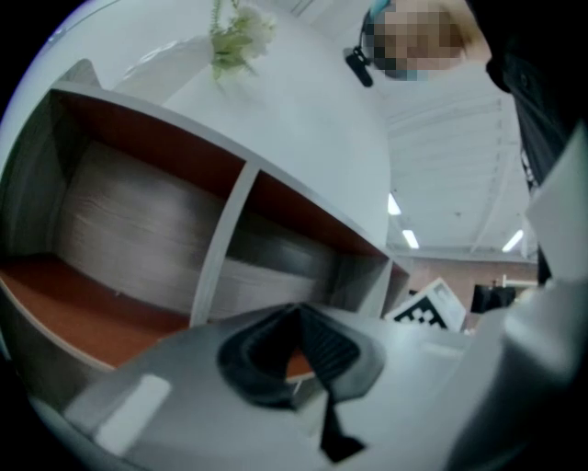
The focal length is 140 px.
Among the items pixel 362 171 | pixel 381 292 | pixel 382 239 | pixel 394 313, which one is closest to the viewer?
pixel 394 313

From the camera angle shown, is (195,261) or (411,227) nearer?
(195,261)

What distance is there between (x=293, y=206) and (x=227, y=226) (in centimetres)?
9.0

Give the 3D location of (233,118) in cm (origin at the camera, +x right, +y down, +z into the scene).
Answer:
(-11.6, -22.7, 20.6)

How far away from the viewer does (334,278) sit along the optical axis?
0.353 metres

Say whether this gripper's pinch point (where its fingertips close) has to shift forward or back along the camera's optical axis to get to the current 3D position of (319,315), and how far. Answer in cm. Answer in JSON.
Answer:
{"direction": "back", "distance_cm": 2.6}

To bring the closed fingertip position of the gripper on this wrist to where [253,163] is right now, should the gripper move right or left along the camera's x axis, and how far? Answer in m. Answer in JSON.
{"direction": "left", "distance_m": 0.042}

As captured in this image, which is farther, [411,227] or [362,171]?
[411,227]

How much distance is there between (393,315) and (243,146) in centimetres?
23.8

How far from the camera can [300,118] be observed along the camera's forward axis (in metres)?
0.296

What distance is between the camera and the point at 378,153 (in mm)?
579

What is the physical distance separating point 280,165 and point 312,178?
0.286 feet

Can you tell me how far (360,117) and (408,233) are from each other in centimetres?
330.6

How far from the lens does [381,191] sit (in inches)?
22.00

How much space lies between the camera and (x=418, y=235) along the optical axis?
317.4 centimetres

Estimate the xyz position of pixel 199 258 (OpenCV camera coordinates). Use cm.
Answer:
(-14.5, 3.5, 18.7)

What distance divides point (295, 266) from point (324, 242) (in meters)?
0.085

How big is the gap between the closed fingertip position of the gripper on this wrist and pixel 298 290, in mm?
192

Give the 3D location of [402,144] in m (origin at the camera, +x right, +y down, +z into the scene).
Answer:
(1.346, -1.134, 1.270)

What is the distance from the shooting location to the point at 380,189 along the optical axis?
0.552m

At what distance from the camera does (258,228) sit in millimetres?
246

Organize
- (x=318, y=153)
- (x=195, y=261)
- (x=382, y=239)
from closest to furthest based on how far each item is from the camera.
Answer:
(x=195, y=261)
(x=318, y=153)
(x=382, y=239)

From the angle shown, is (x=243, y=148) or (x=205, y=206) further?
(x=205, y=206)

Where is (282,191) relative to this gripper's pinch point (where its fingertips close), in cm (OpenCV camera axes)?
(-2.0, -9.8, 2.5)

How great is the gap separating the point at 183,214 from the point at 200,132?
14.2 centimetres

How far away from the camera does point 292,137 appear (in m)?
0.281

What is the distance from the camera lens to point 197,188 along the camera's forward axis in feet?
0.598
